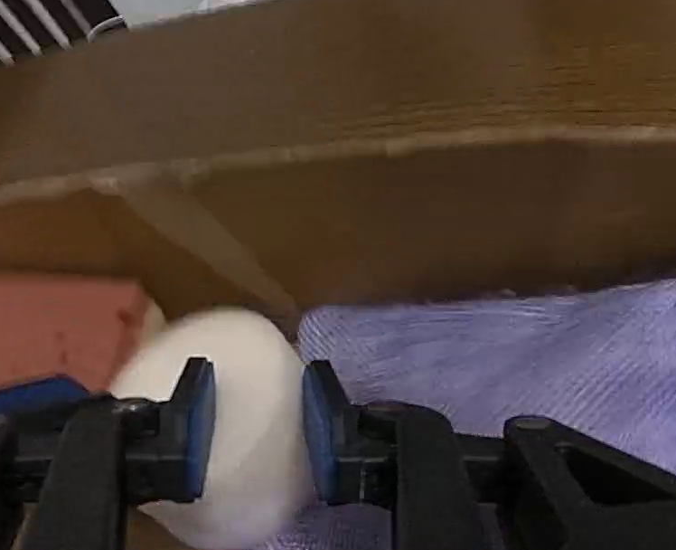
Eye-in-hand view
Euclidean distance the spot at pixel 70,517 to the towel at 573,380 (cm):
10.3
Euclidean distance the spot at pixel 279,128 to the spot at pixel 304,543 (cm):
17.0
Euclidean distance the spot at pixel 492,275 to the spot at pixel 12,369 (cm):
14.6
